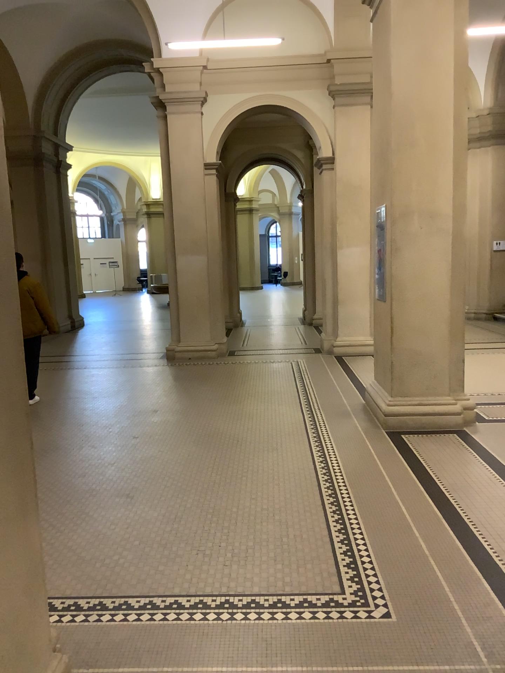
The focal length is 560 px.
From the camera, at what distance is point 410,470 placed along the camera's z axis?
13.6 ft

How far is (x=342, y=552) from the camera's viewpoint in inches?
120

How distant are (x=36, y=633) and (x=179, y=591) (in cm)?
99

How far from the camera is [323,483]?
3.97 metres

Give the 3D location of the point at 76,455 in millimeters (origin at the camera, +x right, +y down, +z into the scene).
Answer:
(-1465, 1052, 4680)

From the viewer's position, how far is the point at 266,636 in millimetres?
2412

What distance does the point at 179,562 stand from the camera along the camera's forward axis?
301cm

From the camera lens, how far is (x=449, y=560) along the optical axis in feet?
9.64

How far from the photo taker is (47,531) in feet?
11.2

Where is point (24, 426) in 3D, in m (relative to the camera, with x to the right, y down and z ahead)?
(-0.74, 0.31, 1.82)

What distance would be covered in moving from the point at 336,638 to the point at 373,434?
2.70 meters

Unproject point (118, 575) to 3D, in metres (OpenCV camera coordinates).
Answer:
(-0.69, 1.28, 2.89)

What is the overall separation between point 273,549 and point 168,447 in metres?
1.94

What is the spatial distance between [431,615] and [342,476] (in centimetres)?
161

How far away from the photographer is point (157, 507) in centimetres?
369

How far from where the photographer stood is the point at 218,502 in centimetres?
375
